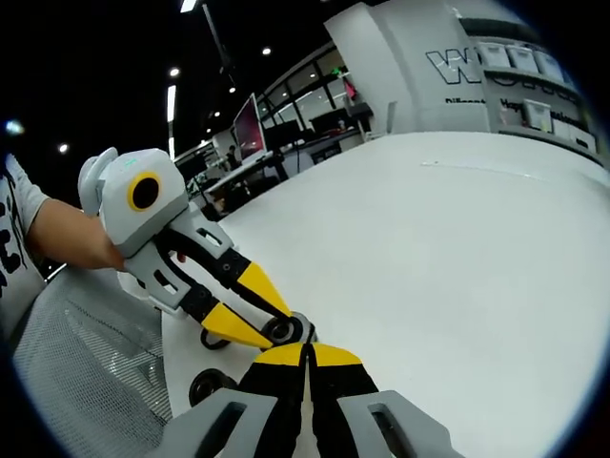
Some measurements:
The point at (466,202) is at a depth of 0.197 metres.
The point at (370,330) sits 0.129 metres from the camera.
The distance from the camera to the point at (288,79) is 2.735 metres.
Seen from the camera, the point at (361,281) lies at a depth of 0.173 metres.
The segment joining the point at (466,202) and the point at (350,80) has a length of 2.431 metres.
